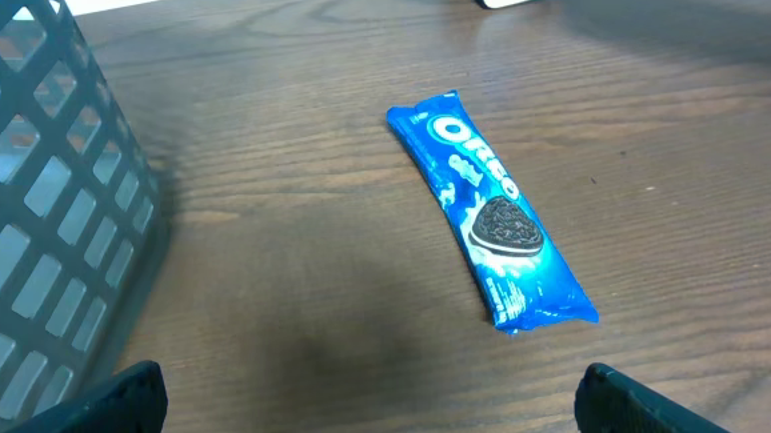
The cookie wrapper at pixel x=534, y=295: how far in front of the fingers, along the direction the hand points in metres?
0.132 m along the approach axis.
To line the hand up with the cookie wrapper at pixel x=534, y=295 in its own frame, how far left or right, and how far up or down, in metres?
You'd move 0.094 m right and 0.065 m down.
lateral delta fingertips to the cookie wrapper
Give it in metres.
0.094 m right or so.
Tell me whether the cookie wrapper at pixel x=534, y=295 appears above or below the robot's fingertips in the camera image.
In the camera image, the cookie wrapper at pixel x=534, y=295 is above the robot's fingertips.
